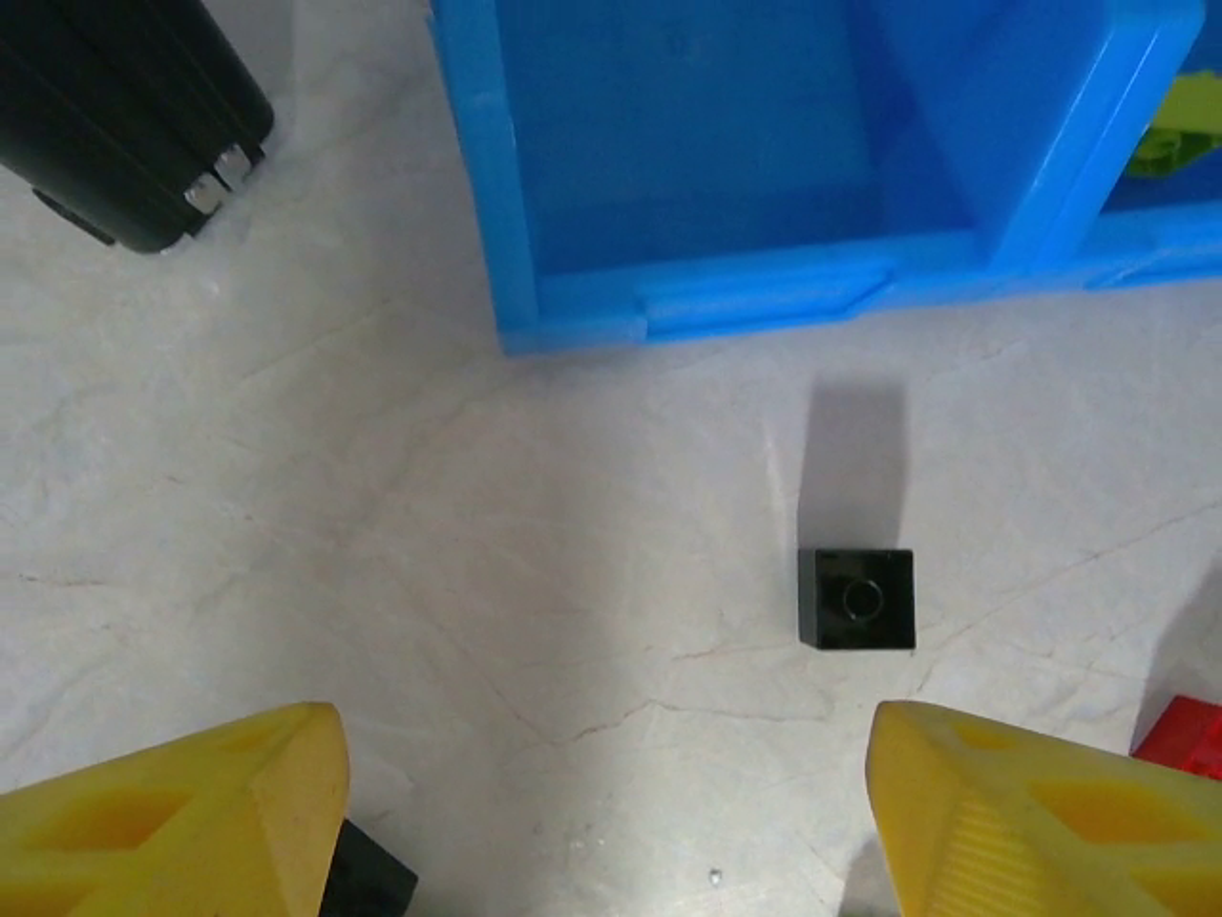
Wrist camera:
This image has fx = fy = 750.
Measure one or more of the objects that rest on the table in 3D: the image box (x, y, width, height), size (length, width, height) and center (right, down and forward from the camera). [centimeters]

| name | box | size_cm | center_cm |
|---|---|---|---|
| small black cube | [798, 550, 118, 100] | [3.4, 3.0, 2.3] | [7.8, 4.5, 24.7] |

